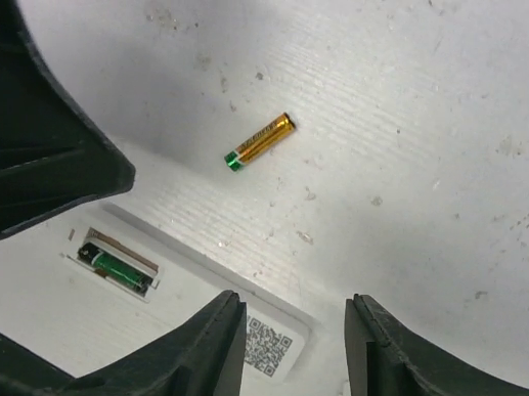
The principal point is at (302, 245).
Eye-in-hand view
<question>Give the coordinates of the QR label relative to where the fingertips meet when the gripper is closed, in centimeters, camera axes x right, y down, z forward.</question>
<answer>[-1.6, 3.7, 9.5]</answer>
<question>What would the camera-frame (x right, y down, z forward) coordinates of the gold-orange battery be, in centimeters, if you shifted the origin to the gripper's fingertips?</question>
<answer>[-1.0, -8.0, 9.0]</answer>
